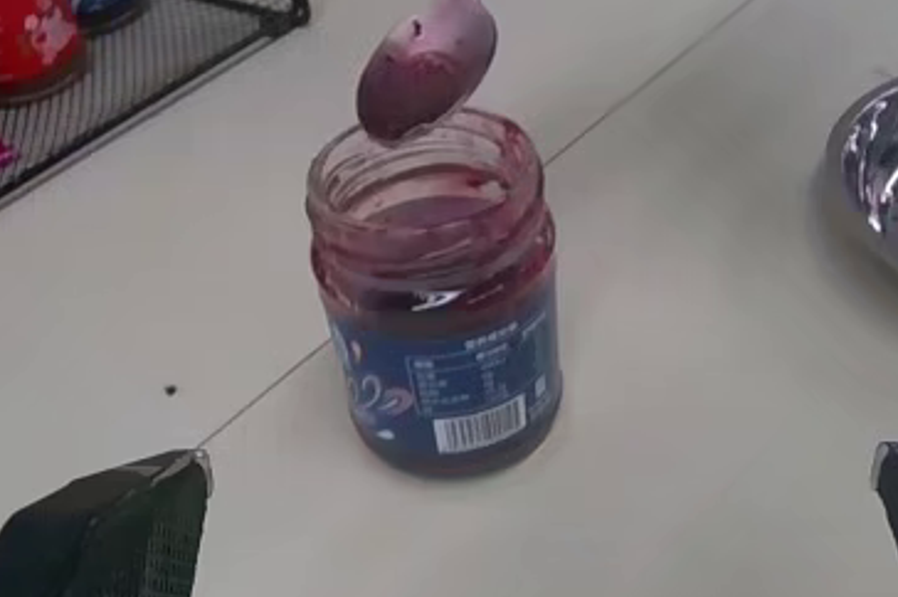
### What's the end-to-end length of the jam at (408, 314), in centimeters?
Around 8.4 centimeters

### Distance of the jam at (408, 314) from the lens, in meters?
Around 0.213 meters

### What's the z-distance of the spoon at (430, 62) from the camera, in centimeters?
Around 20.7 centimeters

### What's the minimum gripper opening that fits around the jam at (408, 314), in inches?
Around 2.1 inches

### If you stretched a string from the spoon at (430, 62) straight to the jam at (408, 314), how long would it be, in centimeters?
Around 5.4 centimeters

